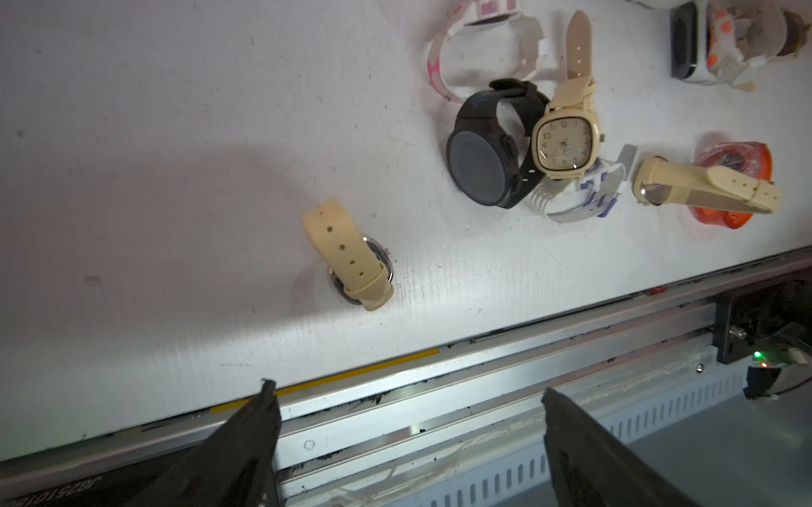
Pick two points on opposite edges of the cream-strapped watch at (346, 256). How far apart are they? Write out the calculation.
True span: about 1.8 cm
Endpoints: (329, 272), (369, 238)
Apparent span = sqrt((369 - 329)^2 + (272 - 238)^2) = 52 px
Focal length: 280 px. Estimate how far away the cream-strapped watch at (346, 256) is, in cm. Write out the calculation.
Depth = focal length * true span / apparent span = 280 * 1.8 / 52 = 9.7 cm
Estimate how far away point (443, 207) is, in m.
0.18
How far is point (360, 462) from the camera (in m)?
0.19
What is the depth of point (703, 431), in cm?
30.1
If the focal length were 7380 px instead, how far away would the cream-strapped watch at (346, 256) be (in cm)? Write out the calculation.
Depth = focal length * true span / apparent span = 7380 * 1.8 / 52 = 255.5 cm
